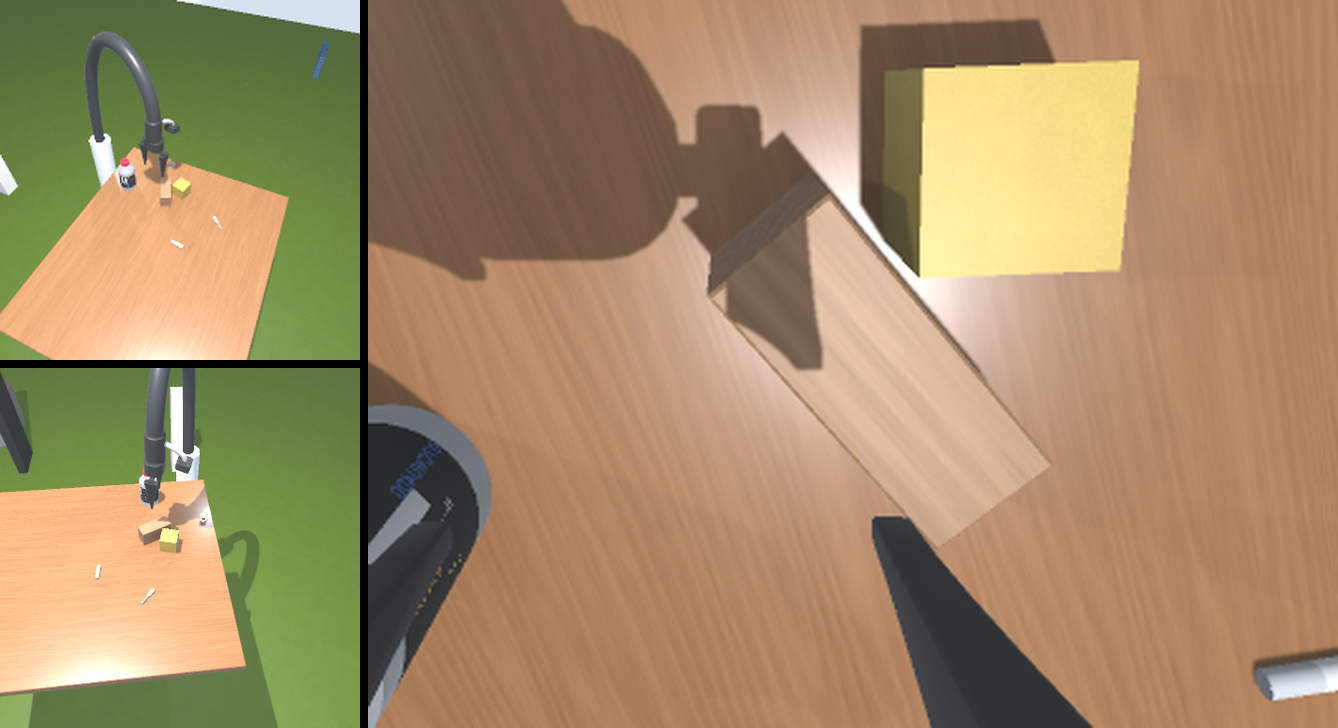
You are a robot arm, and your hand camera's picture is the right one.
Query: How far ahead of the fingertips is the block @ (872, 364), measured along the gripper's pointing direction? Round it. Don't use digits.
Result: two inches
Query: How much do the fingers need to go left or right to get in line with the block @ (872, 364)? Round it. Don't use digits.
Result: right two inches
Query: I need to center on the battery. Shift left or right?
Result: right
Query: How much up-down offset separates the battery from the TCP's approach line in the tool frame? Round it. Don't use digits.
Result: down four inches
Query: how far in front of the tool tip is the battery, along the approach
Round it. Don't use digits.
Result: four inches
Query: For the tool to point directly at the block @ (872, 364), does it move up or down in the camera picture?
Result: up
